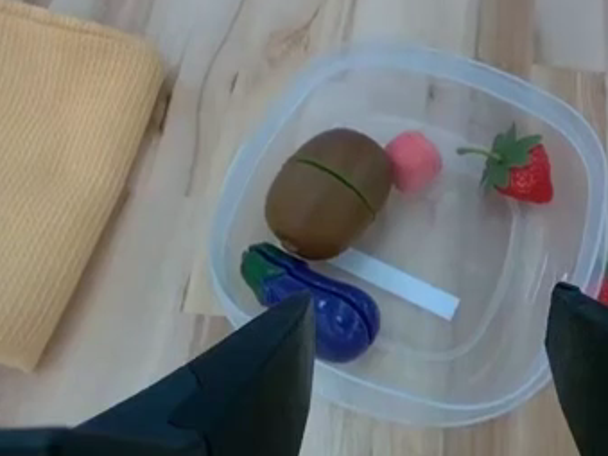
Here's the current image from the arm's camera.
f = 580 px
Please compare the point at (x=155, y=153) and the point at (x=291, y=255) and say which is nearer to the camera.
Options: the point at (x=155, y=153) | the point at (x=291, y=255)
the point at (x=291, y=255)
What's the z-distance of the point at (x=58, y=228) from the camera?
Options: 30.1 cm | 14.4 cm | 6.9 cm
30.1 cm
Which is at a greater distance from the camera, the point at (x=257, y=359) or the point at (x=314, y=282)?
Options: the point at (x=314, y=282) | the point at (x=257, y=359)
the point at (x=314, y=282)
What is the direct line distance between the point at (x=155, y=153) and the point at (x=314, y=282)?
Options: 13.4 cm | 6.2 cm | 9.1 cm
13.4 cm
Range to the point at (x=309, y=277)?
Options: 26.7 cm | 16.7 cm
26.7 cm
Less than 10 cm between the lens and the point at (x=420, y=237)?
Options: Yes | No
No
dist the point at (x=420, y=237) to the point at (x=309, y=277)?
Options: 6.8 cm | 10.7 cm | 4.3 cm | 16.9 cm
6.8 cm
